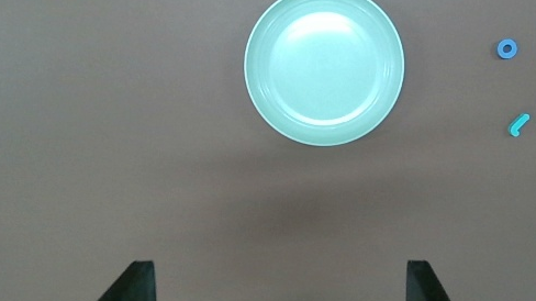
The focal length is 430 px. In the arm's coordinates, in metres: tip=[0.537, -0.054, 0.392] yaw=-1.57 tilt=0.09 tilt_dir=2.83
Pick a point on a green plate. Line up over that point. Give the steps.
Green plate: at (324, 65)
Going straight down, the gripper lands at: (309, 105)
Error right in the image ≈ 0.021 m
Error up in the image ≈ 0.051 m
Image right, in the arm's axes = (cos(yaw), sin(yaw)) = (cos(-1.57), sin(-1.57)) = (0.001, -1.000)
Image up, in the arm's axes = (-sin(yaw), cos(yaw)) = (1.000, 0.001)
Move = error right × image right + error up × image up = 0.021 × (0.001, -1.000) + 0.051 × (1.000, 0.001) = (0.051, -0.021) m
New position = tip + move = (0.537, -0.054) + (0.051, -0.021) = (0.588, -0.075) m
Distance to move = √(0.051² + (-0.021)²) = 0.055 m
Already lined up (within 0.02 m)? 0.055 ≥ 0.02, so no
